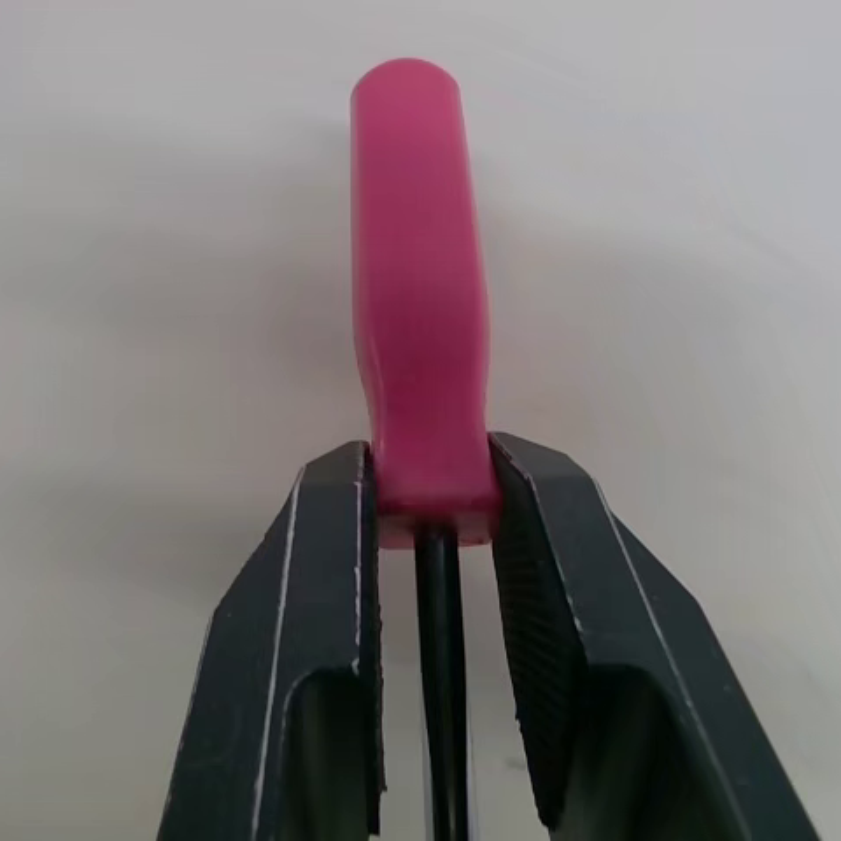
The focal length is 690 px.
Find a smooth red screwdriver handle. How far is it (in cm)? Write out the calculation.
Position in the image: (419, 307)
Edges: (354, 306), (486, 298)
Apparent size = √((486 − 354)² + (306 − 298)²) = 132 px
True size ≈ 1.9 cm
Distance = focal length × true size / apparent size = 690 × 1.9 / 132 = 9.9 cm
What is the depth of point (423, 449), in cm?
8.9
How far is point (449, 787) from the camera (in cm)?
7.6
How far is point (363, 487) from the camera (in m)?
0.079
